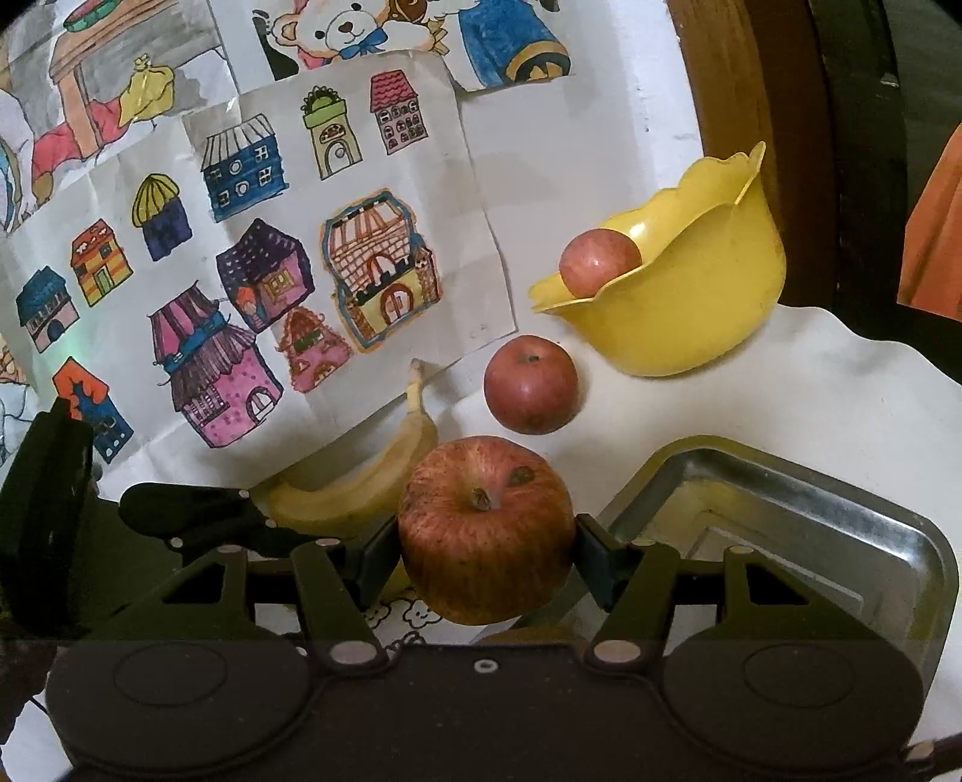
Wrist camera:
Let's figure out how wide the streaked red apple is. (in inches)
1.9
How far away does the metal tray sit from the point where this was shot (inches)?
7.1
